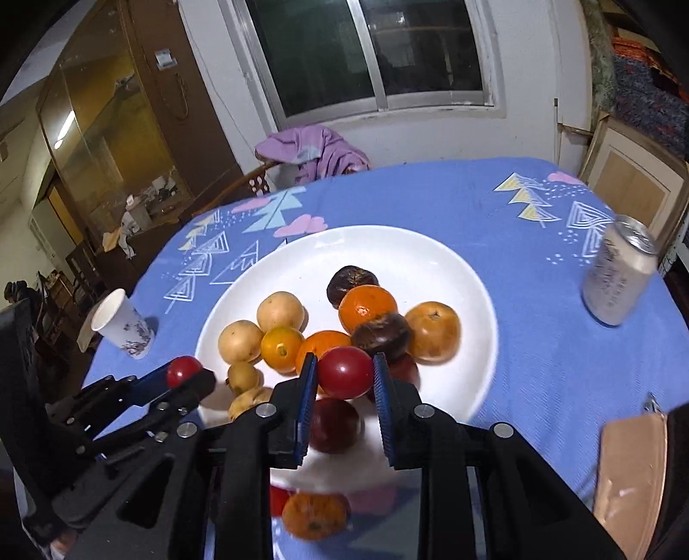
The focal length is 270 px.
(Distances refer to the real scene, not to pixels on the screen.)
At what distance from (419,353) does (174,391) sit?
6.40 inches

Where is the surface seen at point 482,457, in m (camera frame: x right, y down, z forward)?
(0.042, 0.050, 0.062)

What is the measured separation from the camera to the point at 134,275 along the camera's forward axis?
1.16 meters

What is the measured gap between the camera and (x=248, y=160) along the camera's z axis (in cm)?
123.9

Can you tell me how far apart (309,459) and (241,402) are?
0.200 ft

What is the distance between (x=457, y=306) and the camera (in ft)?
0.68

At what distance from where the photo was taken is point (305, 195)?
1.463 ft

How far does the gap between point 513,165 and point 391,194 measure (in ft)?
0.82

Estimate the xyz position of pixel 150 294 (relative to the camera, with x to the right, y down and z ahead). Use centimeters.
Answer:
(-35.7, 0.0, 38.8)

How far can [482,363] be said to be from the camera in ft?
0.51

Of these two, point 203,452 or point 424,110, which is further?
point 424,110

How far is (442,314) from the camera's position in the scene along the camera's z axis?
0.577 ft

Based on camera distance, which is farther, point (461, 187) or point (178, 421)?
point (461, 187)

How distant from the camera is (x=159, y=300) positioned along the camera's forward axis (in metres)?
0.37

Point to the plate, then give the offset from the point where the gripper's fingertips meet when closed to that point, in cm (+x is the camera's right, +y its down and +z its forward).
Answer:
[431,259], offset (7.9, -7.0, 11.1)

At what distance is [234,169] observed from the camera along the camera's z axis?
1.21 metres

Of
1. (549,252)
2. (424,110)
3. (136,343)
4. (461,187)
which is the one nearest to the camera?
(549,252)

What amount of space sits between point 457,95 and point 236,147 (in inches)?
45.84
